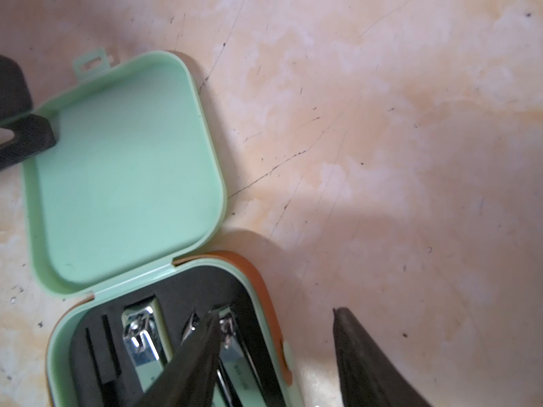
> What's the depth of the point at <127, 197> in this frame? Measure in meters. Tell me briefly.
The camera is separated from the point at <127, 197> by 0.131 m.
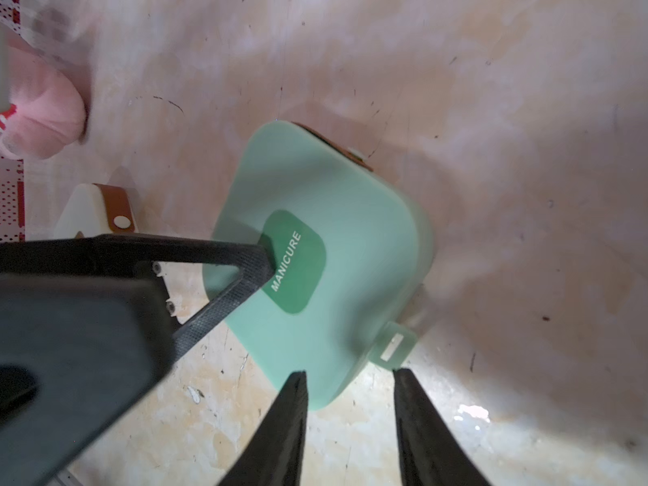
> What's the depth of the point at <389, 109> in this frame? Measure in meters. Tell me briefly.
The camera is separated from the point at <389, 109> by 0.133 m.
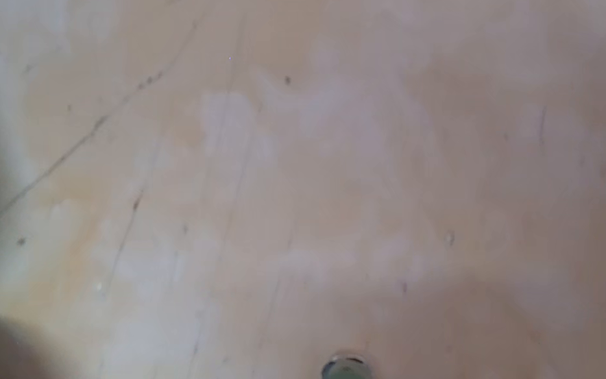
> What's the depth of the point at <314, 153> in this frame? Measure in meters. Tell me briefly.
The camera is separated from the point at <314, 153> by 0.108 m.
